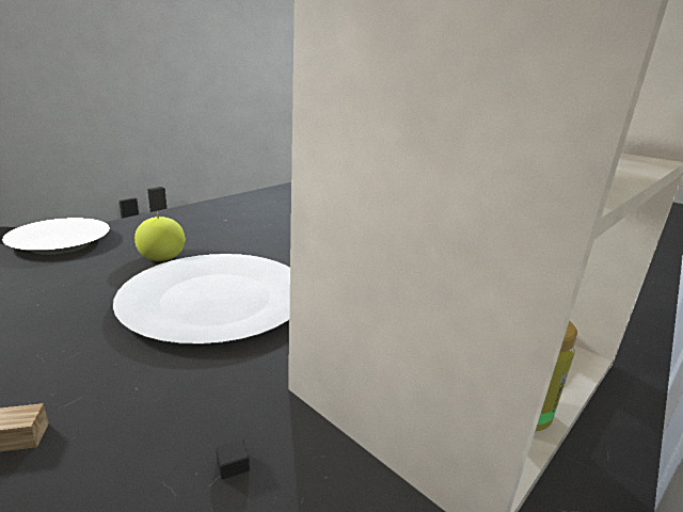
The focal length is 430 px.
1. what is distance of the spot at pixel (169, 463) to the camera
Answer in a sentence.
The distance from the camera to the spot at pixel (169, 463) comes out to 359 millimeters.
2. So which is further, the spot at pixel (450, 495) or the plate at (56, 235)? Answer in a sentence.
Of the spot at pixel (450, 495) and the plate at (56, 235), the more remote from the camera is the plate at (56, 235).
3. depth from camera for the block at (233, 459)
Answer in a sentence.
The block at (233, 459) is at a depth of 348 millimeters.
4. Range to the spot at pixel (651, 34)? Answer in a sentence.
The spot at pixel (651, 34) lies at roughly 181 millimeters from the camera.
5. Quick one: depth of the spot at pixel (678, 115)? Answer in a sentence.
In this image, the depth of the spot at pixel (678, 115) is roughly 416 millimeters.
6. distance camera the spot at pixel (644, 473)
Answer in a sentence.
Looking through the camera, the spot at pixel (644, 473) is about 380 millimeters away.
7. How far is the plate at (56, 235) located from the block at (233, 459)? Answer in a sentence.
The estimated distance from the block at (233, 459) to the plate at (56, 235) is 642 millimeters.
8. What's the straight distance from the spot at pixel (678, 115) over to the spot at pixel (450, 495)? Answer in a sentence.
The estimated distance from the spot at pixel (450, 495) to the spot at pixel (678, 115) is 406 millimeters.
